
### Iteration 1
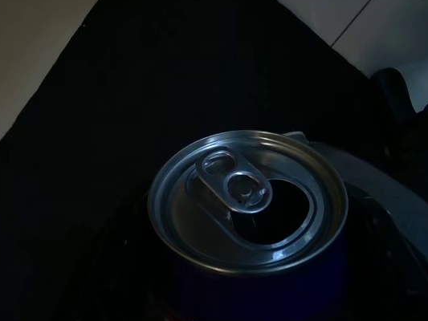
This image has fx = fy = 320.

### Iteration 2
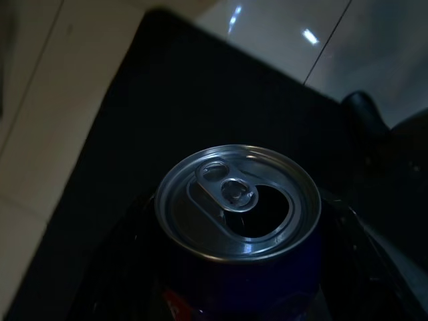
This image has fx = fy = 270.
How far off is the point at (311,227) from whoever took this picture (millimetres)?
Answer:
71
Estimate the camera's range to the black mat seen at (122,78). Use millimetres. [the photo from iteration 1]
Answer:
576
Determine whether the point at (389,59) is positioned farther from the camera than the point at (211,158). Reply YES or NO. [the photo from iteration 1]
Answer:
YES
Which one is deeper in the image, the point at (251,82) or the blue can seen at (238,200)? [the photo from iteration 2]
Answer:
point at (251,82)
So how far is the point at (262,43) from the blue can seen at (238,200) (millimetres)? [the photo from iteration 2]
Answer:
571
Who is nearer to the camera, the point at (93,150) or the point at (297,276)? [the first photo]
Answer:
point at (297,276)
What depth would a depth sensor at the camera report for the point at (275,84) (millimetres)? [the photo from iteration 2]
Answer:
577
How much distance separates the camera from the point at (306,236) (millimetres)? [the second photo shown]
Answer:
70
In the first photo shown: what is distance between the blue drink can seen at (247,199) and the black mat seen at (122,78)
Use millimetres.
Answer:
550
